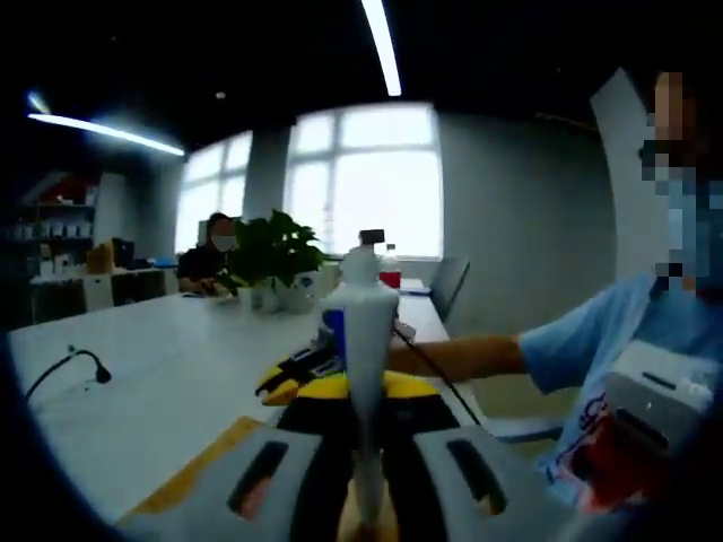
> Is the surface at column 449, row 297 more distant from the camera than 0.7 metres?
yes
> I need the actual distance from the potted plant at column 278, row 254 to the toothpaste at column 368, row 373, not the on-screen one. A rough figure will do.
0.8 metres
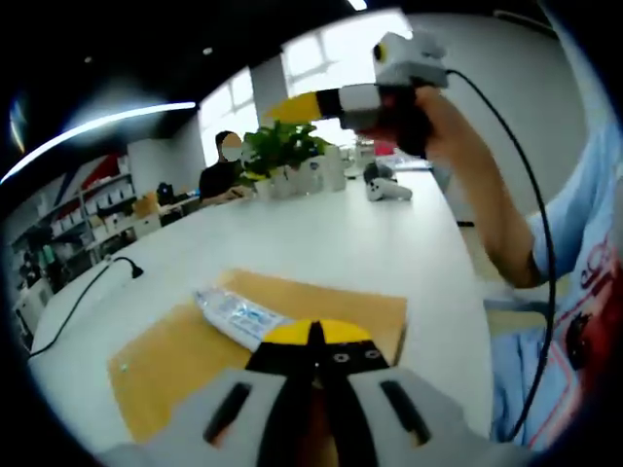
> Is the brown board at column 175, row 355 more distant from the camera than 0.2 metres?
no
> I need the actual distance from the surface at column 294, row 233 to the brown board at column 175, row 355, not the on-screen one. A rough figure will do.
0.3 metres
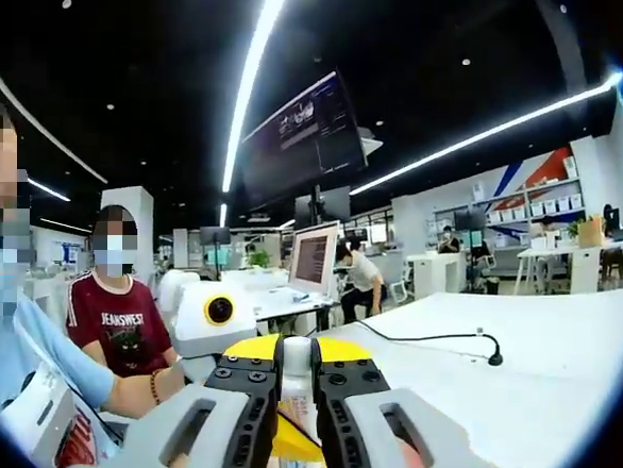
> Is the surface at column 223, row 310 more distant from the camera than 0.27 metres?
no
> I need the actual distance from the surface at column 235, row 107 to the surface at column 482, row 277, not the on-screen one. A rough figure will do.
4.6 metres
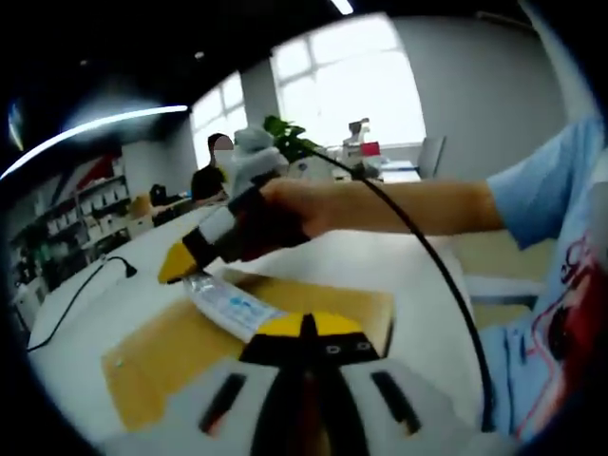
> Is the brown wooden board at column 171, row 351 more distant from the camera than 0.05 metres?
yes
> I need the actual distance from the brown wooden board at column 171, row 351 to the surface at column 176, row 159, not the on-screen one. A rough figure will do.
5.3 metres
